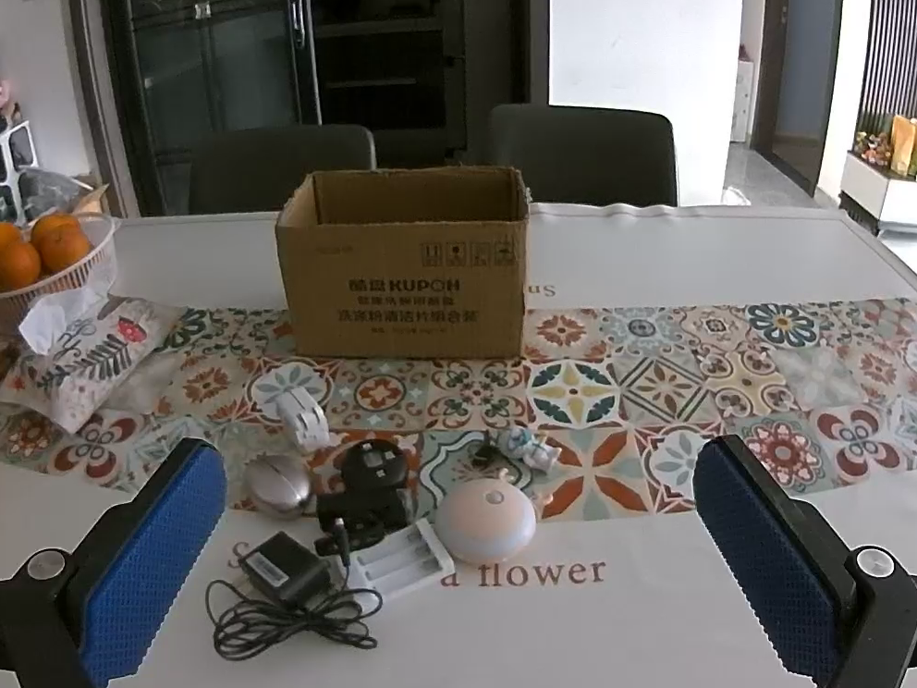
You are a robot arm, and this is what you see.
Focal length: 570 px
If the robot picked up the round pale dome lamp at pixel (487, 519), would it need to carry it left or right to reach the white plug at pixel (302, 424)?
Left
Relative position in the image: is the white plug at pixel (302, 424) right or left of the small figurine at pixel (529, 449)?
Left
In the photo, does the black gadget at pixel (366, 478) lie right or left of the patterned table runner at pixel (635, 383)?
Left
Holding the camera still, in which sideways direction must the black power adapter at pixel (286, 570) be moved to be centred in the image?
Right
Which way along the image's horizontal axis does the patterned table runner at pixel (635, 383) need to go to meet the white battery charger at pixel (406, 565)? Reply with left or right.
Left
Imagine sliding the silvery oval case at pixel (276, 485) to where the round pale dome lamp at pixel (487, 519) is: how far left/right, up/down and forward/back does it go, by the camera's axes?
16.1 cm right, 0.8 cm down and 3.4 cm back
